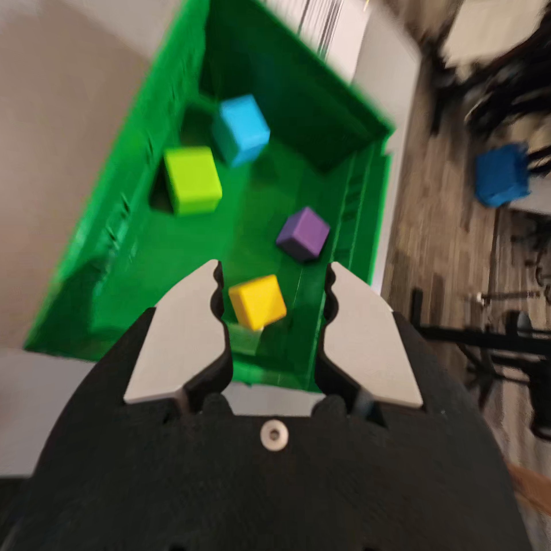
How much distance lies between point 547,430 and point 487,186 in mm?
1864

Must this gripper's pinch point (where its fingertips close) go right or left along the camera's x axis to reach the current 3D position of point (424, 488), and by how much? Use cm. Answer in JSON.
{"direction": "right", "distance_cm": 2.8}

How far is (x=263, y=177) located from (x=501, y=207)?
10.381 feet

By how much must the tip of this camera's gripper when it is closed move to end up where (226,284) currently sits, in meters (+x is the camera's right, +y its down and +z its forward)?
(-0.054, 0.017, 0.107)

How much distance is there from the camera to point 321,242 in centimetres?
26.6

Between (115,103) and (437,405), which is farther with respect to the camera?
(115,103)

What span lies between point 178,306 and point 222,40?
0.25m

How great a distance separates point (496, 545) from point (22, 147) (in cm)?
31.9

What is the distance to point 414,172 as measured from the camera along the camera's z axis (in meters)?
1.67

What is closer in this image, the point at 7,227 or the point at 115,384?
the point at 115,384

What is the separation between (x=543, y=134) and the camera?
3252 millimetres

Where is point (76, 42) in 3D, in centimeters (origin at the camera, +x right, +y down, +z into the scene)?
(-17.8, -20.9, 20.7)

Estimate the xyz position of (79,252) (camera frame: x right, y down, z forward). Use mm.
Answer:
(-102, -12, 121)

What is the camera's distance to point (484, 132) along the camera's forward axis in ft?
7.35

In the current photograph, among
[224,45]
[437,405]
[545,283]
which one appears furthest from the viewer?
[545,283]

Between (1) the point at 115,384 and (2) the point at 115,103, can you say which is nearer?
(1) the point at 115,384

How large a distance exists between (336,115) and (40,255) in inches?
12.11

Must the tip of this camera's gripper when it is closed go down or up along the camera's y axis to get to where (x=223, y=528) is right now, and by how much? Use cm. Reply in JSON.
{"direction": "down", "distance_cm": 4.9}

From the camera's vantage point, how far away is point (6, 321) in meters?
0.17

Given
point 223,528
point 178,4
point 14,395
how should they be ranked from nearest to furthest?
point 223,528 < point 14,395 < point 178,4

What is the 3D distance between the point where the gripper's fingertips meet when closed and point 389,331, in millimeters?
80

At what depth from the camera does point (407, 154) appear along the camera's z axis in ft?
5.41

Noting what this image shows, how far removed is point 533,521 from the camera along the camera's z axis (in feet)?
6.74

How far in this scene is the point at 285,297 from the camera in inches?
11.32

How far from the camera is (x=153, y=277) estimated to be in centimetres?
22.1

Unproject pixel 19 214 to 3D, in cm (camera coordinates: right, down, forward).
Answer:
(-20.2, -4.8, 18.2)

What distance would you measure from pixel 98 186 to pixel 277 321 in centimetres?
21.1
